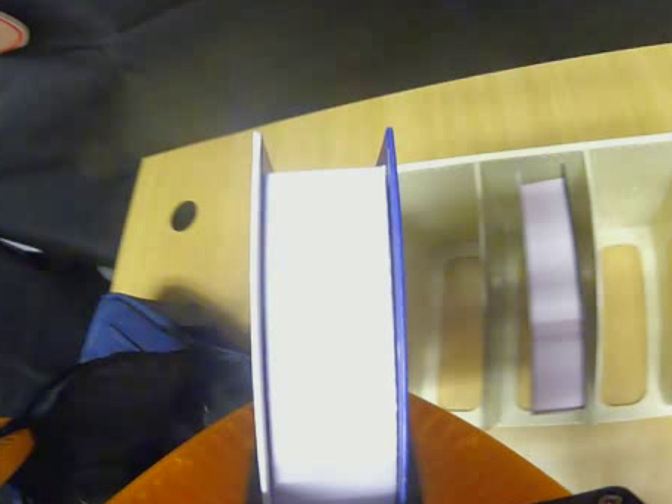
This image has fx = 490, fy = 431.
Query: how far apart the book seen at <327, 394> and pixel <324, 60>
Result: approximately 469 millimetres
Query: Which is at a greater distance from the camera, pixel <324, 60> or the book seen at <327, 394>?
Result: pixel <324, 60>
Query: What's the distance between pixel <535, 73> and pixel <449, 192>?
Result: approximately 299 millimetres
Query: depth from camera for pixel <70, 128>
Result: approximately 599 millimetres
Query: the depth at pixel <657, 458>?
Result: approximately 354 millimetres
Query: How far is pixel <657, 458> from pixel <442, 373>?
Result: approximately 261 millimetres
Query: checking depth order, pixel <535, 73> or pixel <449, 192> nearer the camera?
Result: pixel <449, 192>
